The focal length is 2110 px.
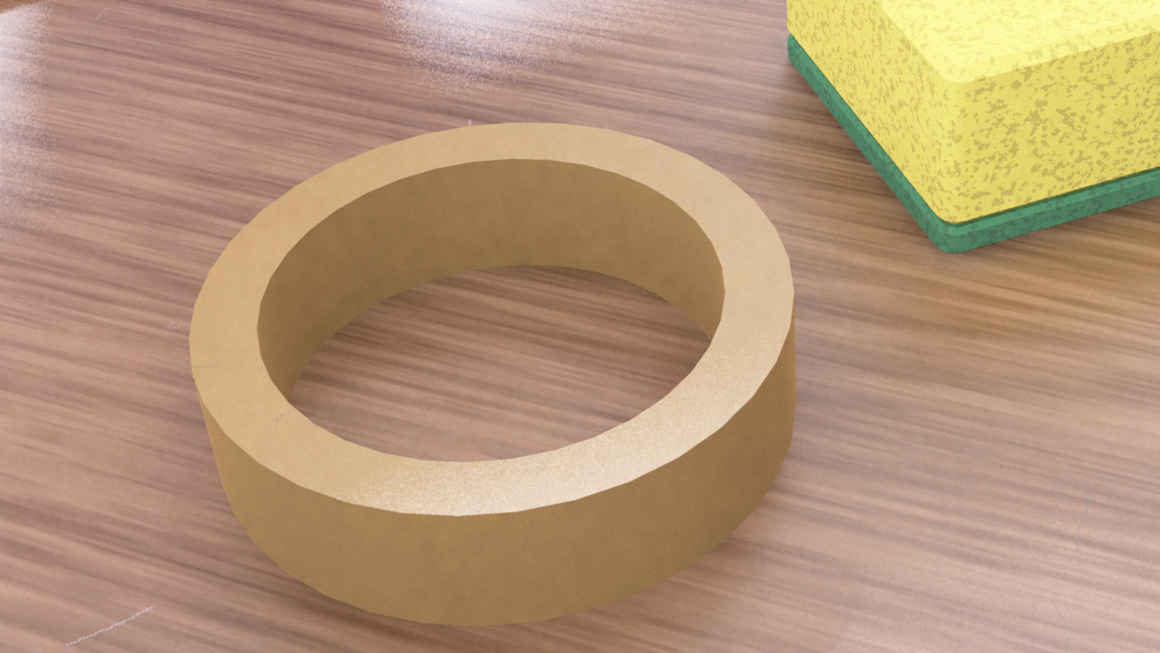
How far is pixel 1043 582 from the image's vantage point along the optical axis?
319 millimetres

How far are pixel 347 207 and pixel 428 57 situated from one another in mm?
85

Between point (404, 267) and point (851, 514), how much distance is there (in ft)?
0.32

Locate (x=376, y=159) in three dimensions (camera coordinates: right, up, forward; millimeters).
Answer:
(-36, 30, 374)

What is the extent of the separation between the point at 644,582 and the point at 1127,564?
73mm

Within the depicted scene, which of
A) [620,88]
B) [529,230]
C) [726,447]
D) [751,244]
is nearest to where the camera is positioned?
[726,447]

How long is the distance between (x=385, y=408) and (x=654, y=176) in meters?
0.06

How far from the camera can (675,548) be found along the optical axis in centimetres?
32.2

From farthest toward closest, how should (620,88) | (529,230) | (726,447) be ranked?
(620,88) → (529,230) → (726,447)

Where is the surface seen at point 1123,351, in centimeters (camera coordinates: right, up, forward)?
(9.2, -0.4, 35.6)

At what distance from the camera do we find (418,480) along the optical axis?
31.2 centimetres

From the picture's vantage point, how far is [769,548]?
329 millimetres

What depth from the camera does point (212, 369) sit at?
33.5cm

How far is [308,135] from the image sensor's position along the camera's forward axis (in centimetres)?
42.4

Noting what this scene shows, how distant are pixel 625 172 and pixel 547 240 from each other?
0.02m

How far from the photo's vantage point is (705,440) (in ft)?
1.03

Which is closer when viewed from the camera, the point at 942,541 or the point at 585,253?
the point at 942,541

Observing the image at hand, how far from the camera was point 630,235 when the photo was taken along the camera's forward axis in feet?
1.22

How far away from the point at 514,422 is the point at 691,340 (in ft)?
0.12

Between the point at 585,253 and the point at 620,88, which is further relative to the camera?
the point at 620,88

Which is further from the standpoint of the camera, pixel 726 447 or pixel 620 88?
pixel 620 88

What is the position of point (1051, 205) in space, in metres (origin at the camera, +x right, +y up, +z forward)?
(0.084, 0.022, 0.379)

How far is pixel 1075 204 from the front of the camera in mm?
380
